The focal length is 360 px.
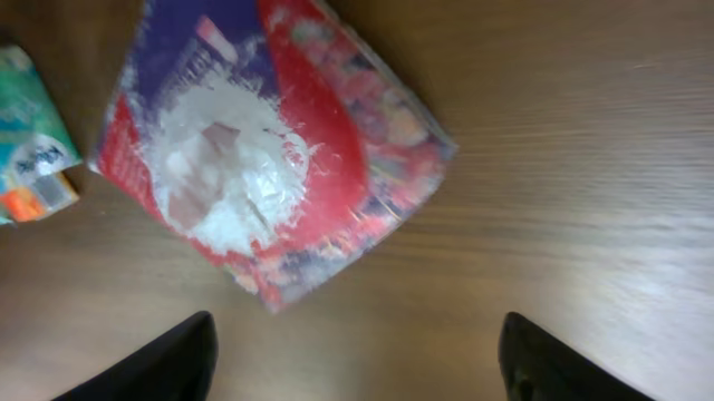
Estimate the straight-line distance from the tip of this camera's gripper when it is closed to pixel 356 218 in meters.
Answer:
0.053

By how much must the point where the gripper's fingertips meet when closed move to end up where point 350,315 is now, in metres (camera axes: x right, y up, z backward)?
(-0.002, -0.048, -0.161)

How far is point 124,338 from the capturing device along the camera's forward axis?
0.360 meters

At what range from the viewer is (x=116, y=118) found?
0.483 feet

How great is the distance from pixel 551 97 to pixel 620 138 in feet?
0.116

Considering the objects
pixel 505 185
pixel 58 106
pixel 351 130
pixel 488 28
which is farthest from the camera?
pixel 58 106

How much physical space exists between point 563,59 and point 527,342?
0.122m

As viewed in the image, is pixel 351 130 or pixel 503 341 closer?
pixel 503 341

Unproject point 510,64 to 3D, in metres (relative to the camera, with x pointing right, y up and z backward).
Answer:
(0.067, 0.058, -0.153)

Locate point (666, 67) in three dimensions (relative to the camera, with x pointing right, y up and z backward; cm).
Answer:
(12.2, 5.1, -14.0)

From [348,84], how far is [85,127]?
20.9 cm

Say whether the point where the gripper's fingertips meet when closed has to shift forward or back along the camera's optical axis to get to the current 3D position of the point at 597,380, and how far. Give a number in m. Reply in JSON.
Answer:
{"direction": "back", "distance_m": 0.034}

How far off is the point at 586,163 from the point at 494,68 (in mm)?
61

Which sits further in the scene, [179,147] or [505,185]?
[505,185]

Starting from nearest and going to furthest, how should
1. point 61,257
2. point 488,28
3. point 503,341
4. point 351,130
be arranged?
point 503,341
point 351,130
point 488,28
point 61,257

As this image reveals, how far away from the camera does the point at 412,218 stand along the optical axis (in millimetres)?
204

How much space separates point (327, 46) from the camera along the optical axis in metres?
0.119

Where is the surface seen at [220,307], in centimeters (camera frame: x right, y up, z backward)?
(-10.8, -8.8, -29.3)

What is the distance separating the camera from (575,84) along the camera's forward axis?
0.494 ft

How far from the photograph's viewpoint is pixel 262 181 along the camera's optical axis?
0.140 m

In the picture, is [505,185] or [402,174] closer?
[402,174]

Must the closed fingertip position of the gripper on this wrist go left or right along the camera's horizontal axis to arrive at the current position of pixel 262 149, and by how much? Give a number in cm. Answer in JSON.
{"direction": "left", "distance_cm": 3.4}

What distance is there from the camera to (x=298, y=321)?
274mm

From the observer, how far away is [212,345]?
95 mm

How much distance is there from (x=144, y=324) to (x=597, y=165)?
37.7 cm

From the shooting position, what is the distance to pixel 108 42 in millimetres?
200

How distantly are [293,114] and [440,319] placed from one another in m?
0.171
